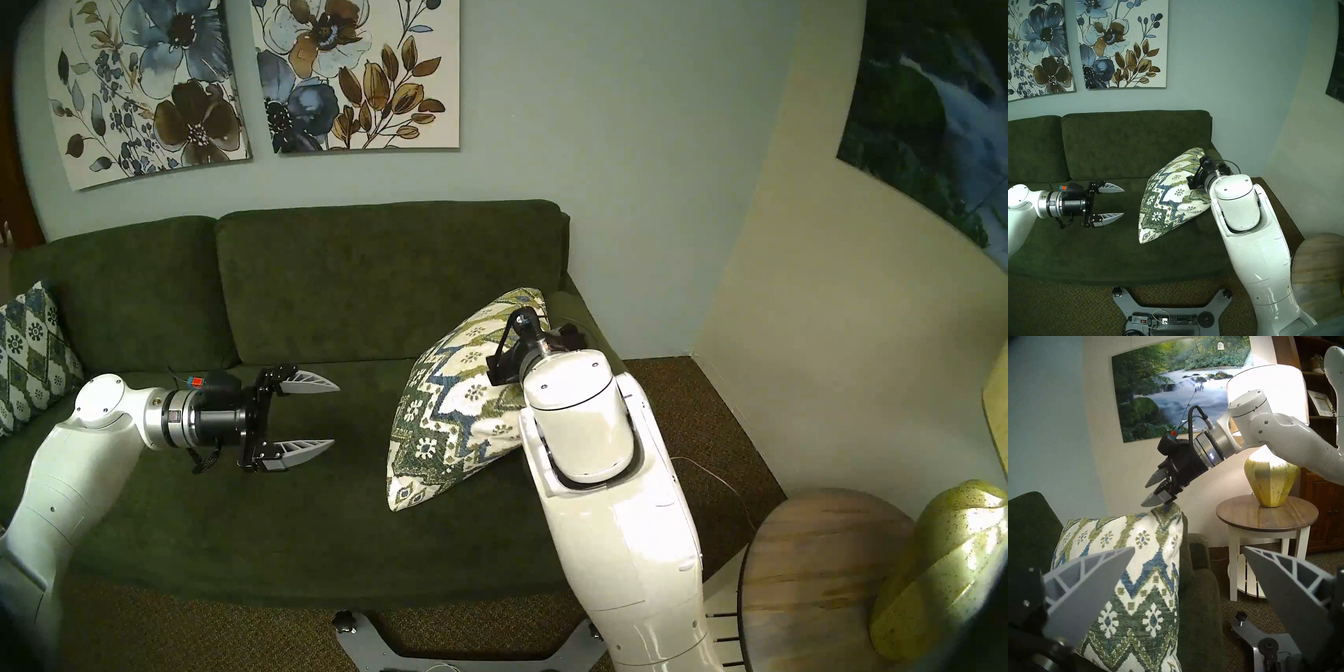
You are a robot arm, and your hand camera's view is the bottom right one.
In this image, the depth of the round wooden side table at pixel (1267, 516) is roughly 842 mm.
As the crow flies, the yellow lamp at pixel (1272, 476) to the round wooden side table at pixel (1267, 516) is 216 mm.
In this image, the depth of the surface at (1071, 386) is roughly 1231 mm.
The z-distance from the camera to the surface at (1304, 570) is 62 mm.
